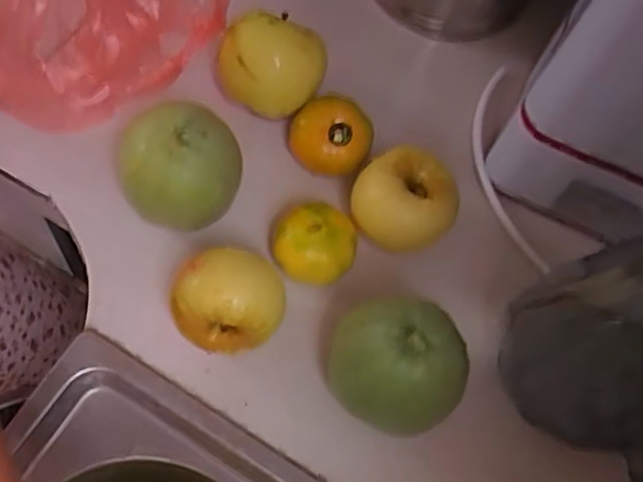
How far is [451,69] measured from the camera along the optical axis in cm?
59.8

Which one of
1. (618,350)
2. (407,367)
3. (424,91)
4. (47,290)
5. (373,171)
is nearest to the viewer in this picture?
(407,367)

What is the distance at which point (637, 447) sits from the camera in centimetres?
41.0

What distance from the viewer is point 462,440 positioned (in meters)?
0.456

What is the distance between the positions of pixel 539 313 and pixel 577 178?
0.097m

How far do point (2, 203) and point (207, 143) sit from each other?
513 mm

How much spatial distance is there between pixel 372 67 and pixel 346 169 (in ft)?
0.430

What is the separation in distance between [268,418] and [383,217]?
161 mm

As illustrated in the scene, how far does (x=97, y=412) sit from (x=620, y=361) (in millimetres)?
344

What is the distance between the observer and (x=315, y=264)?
46.2 centimetres

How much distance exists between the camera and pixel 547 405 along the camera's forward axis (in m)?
0.431

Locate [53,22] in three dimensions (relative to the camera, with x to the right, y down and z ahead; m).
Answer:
(-0.233, -0.190, 0.558)

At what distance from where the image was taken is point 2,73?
1.525 ft

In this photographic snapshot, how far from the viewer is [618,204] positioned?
1.646 feet

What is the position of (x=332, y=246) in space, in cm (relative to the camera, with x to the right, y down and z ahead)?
(0.6, 0.5, 45.3)

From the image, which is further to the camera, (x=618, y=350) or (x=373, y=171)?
(x=373, y=171)

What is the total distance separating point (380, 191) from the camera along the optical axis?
0.464 m

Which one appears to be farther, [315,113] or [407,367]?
[315,113]

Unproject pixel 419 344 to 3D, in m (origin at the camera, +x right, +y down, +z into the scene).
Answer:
(0.053, 0.058, 0.368)

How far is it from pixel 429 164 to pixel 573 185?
0.351ft

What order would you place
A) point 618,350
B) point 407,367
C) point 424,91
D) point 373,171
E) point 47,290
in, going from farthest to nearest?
point 47,290 > point 424,91 > point 373,171 > point 618,350 > point 407,367

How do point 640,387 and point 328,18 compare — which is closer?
point 640,387

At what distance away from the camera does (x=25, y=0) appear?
558 mm
